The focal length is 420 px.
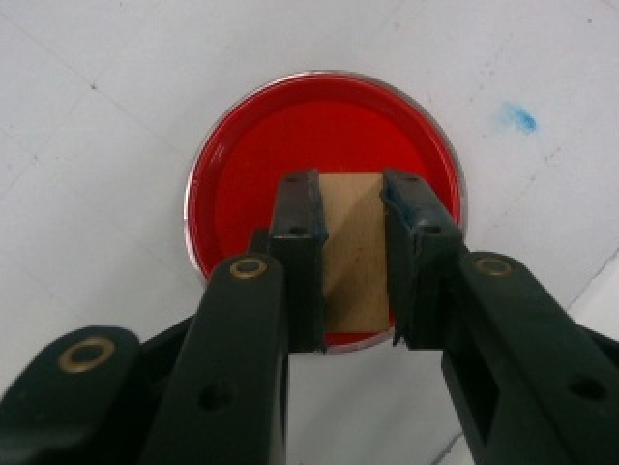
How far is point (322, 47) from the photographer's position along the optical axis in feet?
0.446

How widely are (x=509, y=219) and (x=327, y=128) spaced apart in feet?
0.203

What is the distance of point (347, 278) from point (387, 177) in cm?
2.7

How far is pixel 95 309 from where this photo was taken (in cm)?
13.7

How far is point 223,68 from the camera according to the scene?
5.47 inches

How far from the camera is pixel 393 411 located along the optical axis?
12.5cm

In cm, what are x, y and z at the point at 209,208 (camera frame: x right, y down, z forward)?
(-2.8, -0.7, 12.1)

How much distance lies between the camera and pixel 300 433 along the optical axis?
0.416 feet

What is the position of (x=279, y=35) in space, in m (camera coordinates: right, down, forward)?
(-0.010, -0.064, 0.138)

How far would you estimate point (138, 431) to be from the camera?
61 millimetres

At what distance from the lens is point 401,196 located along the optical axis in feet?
0.309

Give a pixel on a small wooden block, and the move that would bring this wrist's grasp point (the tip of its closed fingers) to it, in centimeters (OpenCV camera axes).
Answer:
(354,248), offset (0.2, 0.9, -0.5)

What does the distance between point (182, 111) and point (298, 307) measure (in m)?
0.087

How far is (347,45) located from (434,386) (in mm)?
110

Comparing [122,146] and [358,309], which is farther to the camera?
[122,146]

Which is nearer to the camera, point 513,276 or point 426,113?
point 513,276

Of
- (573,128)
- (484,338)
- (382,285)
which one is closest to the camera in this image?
(484,338)

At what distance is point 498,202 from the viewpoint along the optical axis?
0.415 feet
